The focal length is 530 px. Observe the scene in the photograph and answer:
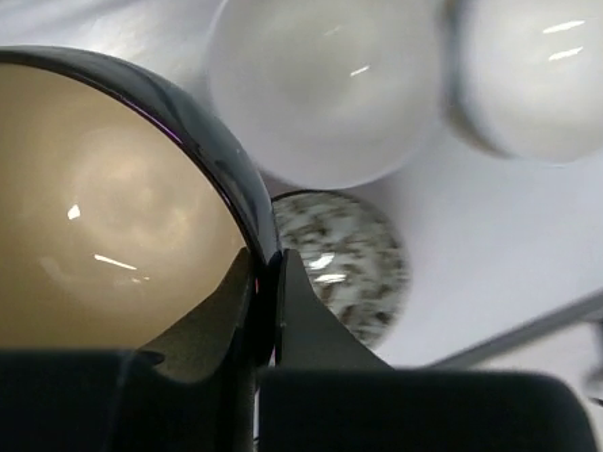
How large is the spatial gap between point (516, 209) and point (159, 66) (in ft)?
0.868

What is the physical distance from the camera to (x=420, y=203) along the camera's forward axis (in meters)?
0.372

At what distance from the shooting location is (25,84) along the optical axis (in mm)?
143

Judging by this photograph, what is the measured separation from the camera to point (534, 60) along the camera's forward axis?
1.000 ft

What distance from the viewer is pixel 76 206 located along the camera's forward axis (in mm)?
175

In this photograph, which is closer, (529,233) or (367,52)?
(367,52)

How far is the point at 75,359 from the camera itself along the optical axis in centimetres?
3.4

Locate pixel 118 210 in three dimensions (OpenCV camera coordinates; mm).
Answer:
(-61, -5, 177)

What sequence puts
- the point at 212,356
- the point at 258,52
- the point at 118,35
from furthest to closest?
1. the point at 118,35
2. the point at 258,52
3. the point at 212,356

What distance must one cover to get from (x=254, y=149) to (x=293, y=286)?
6.44 inches

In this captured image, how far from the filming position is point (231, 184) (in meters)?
0.122

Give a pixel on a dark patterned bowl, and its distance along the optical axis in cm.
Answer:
[343,260], 36.2 cm

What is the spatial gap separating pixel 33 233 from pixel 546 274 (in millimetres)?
357

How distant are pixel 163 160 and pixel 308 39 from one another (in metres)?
0.150

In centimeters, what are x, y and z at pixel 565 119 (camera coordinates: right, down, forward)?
(15.2, -6.1, 30.3)

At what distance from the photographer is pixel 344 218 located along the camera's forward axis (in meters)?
0.341

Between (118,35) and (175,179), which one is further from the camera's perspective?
(118,35)

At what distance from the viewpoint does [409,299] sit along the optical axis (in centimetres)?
39.3
